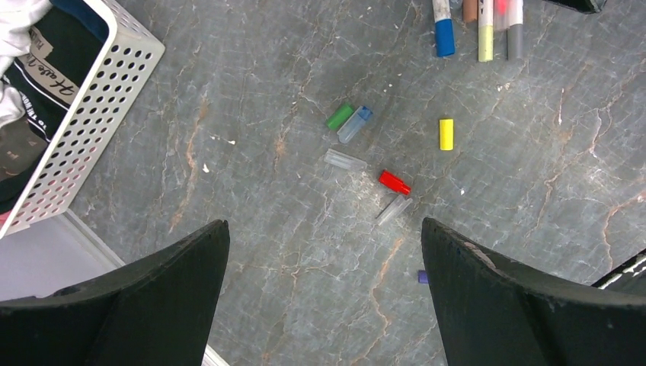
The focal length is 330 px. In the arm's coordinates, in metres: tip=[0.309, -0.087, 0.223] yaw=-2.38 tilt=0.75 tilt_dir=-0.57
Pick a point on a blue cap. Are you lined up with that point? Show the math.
Blue cap: at (445, 43)
Spot straight below the gripper: (367, 169)
Offset right in the image ≈ 0.072 m
Offset up in the image ≈ 0.121 m
Image right, in the arm's axes = (cos(yaw), sin(yaw)) = (cos(-2.38), sin(-2.38)) = (-0.724, -0.690)
Image up, in the arm's axes = (-sin(yaw), cos(yaw)) = (0.690, -0.724)
Move = offset right × image right + offset up × image up = 0.072 × (-0.724, -0.690) + 0.121 × (0.690, -0.724) = (0.031, -0.137) m
Target = tip + move = (0.309, -0.087) + (0.031, -0.137) = (0.340, -0.224) m
Distance to move = √(0.031² + (-0.137)²) = 0.140 m
Lined up (within 0.02 m)? 0.140 ≥ 0.02, so no
